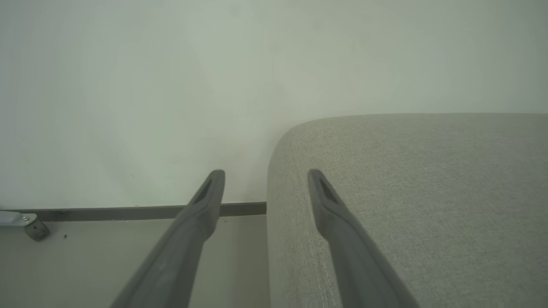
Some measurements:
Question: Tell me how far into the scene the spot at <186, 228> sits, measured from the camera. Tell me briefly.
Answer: 7.7cm.

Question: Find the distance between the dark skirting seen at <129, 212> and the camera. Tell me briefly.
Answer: It's roughly 60.9cm from the lens.

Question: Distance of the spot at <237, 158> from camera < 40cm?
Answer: No

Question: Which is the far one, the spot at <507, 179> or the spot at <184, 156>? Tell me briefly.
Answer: It would be the spot at <184, 156>.

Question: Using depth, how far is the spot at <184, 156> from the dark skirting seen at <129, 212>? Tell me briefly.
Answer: It comes to 28.1cm.

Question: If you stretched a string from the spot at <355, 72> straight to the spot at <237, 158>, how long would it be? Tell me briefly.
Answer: They're about 32.2cm apart.

